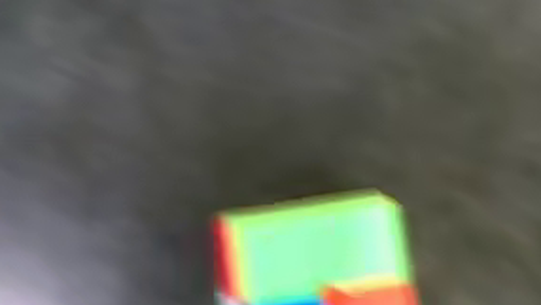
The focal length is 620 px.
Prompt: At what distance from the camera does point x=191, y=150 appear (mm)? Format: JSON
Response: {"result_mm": 233}

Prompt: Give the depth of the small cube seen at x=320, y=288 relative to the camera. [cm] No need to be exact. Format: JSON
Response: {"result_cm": 19}

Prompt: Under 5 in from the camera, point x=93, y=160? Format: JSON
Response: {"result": false}

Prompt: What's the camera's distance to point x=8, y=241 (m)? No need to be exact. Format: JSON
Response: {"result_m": 0.22}

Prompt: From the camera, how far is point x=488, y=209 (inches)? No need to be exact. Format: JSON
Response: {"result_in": 10}

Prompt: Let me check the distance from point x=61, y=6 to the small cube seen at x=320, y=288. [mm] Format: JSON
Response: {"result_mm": 139}

